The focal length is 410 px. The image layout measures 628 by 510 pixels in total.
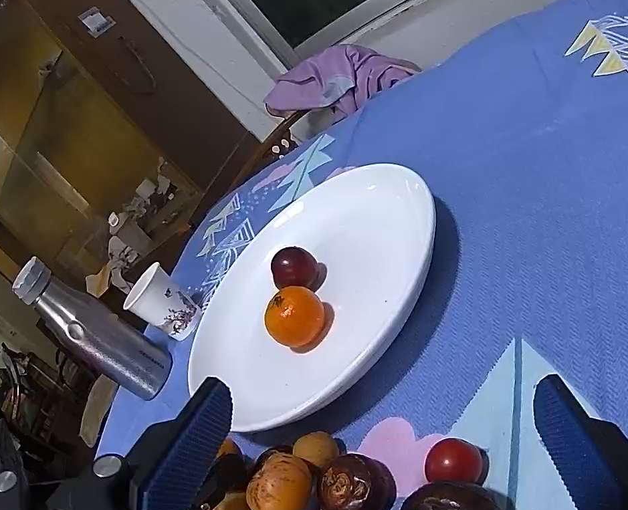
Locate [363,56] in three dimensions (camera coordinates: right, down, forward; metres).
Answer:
(0.117, -0.542, 1.026)

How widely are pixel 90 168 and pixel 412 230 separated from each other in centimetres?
153.4

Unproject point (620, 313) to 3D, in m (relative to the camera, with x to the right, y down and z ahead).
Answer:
(0.150, 0.029, 0.161)

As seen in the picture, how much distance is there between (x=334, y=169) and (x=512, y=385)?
36.9 cm

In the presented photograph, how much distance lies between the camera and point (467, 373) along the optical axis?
20.6 cm

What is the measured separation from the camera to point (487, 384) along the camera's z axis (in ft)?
0.632

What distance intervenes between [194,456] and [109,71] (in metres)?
1.346

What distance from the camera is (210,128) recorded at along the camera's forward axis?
4.651ft

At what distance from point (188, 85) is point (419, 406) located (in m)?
1.463

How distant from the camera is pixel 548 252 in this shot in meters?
0.217

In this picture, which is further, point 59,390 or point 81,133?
point 59,390

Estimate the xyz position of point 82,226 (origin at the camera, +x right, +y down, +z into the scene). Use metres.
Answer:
(-1.117, -0.142, 1.747)

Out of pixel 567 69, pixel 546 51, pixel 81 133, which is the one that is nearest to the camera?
pixel 567 69

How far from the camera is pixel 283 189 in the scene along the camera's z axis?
57.5 cm

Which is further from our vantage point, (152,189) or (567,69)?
(152,189)

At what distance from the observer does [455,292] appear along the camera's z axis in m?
0.250

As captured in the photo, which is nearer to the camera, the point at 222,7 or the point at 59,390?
the point at 222,7

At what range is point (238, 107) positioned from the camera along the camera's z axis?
1527 mm

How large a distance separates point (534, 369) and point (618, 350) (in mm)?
45

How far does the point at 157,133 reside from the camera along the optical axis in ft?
3.973

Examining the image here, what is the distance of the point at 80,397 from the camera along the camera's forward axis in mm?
1959

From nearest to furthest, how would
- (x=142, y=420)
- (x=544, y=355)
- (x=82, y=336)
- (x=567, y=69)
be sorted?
(x=544, y=355)
(x=567, y=69)
(x=82, y=336)
(x=142, y=420)

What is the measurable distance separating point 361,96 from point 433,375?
0.960 m
